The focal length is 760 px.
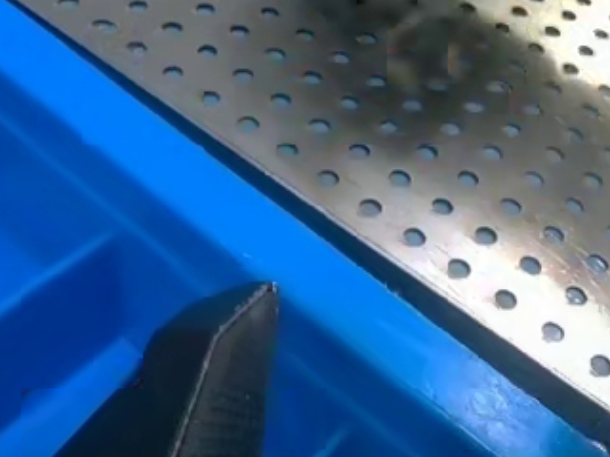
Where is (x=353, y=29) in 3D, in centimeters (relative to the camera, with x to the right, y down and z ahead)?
(1.8, -7.0, 26.5)

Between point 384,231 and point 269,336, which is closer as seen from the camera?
point 269,336

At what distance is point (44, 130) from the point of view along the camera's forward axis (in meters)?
0.144

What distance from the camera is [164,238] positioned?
0.135 metres

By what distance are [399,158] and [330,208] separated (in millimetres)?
31

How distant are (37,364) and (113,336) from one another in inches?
0.77

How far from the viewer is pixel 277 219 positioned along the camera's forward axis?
0.129 meters

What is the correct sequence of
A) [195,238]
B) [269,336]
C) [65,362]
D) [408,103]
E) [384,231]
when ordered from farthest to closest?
[408,103] → [384,231] → [65,362] → [195,238] → [269,336]

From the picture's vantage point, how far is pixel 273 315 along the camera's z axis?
4.32 inches

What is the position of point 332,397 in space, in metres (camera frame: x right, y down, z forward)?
(0.005, 0.029, 0.126)

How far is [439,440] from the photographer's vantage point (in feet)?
0.369

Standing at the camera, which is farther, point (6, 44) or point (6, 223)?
point (6, 223)

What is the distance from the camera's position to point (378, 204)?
216 millimetres

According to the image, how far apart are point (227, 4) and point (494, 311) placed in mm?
144

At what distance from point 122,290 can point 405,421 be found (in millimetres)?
68

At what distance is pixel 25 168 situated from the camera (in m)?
0.157

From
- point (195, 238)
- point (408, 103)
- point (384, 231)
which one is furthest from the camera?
point (408, 103)

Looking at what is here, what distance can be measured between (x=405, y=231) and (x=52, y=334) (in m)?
0.102

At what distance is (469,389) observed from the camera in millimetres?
113

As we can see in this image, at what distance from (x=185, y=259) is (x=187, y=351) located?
0.176ft

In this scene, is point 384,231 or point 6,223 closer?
point 6,223

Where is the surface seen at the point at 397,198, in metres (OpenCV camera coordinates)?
(0.027, -0.009, 0.218)

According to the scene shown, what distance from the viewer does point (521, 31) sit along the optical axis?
0.923 ft
